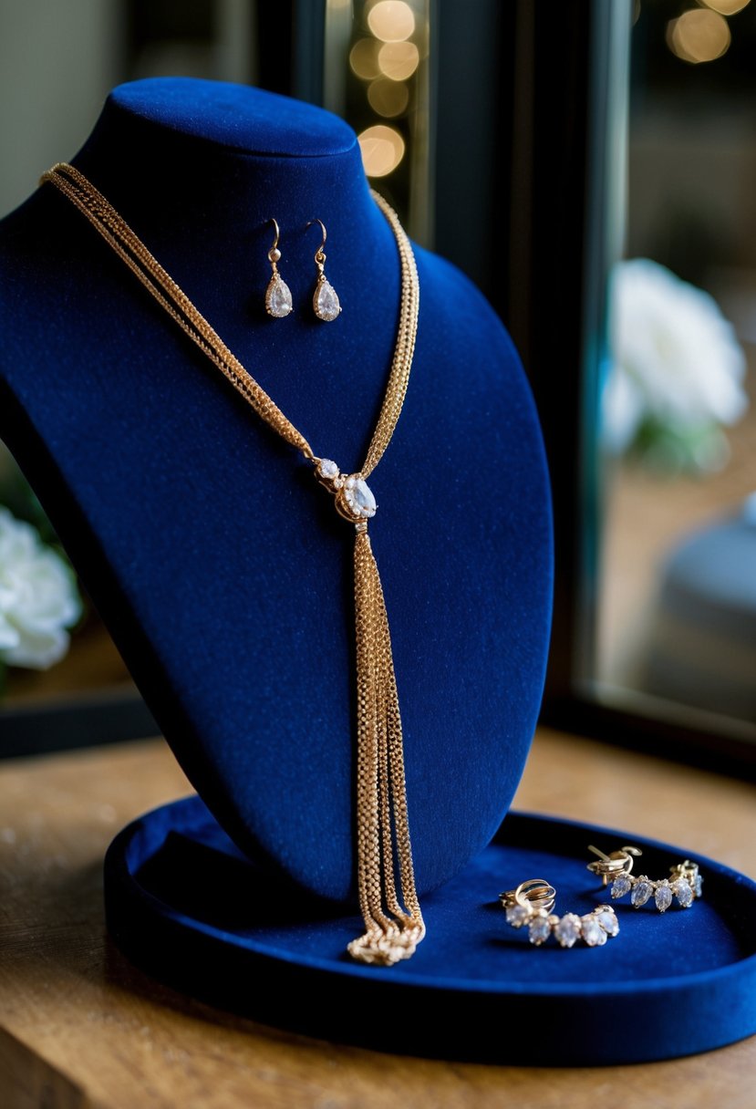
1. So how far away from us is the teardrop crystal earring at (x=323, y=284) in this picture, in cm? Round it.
It's 74 cm away.
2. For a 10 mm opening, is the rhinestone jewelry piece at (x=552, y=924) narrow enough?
No
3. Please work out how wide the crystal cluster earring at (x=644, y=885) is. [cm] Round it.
2 cm, roughly.
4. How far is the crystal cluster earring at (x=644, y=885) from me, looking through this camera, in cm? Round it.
Roughly 72 cm from the viewpoint.
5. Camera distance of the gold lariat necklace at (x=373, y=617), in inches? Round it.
It's about 28 in away.
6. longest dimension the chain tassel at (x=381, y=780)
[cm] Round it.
Somewhere around 16 cm.
